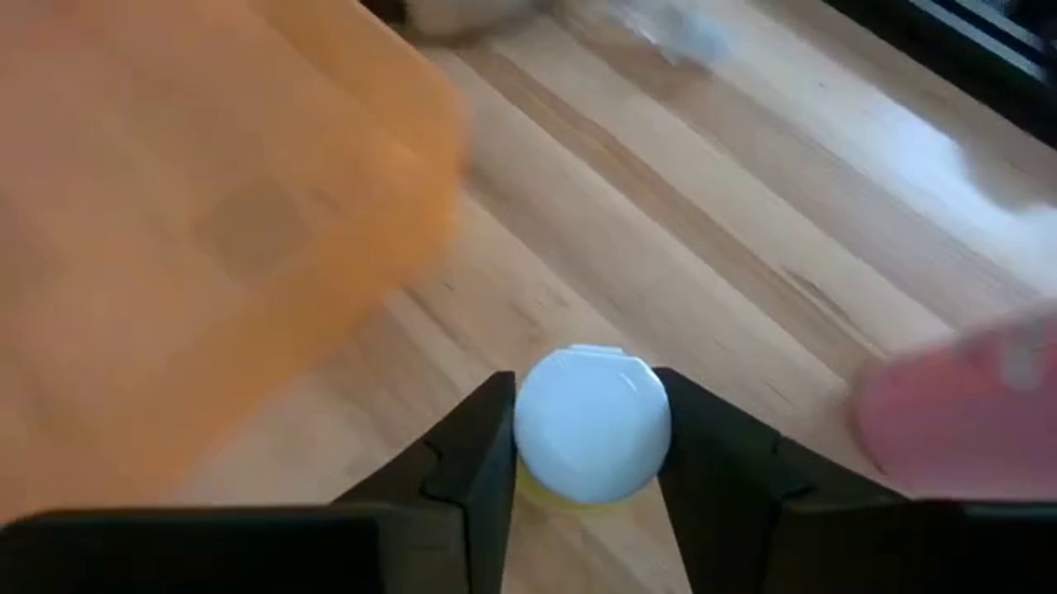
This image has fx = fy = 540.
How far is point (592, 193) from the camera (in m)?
0.221
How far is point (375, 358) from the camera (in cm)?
20.1
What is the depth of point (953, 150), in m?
0.223
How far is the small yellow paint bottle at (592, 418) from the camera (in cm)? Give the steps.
Actual size ≈ 2.7 cm
Opposite edges: (592, 345), (592, 509)
Size in pixels = 509 - 345 = 164 px
Depth = focal length * actual size / size in pixels = 540 * 2.7 / 164 = 8.9 cm
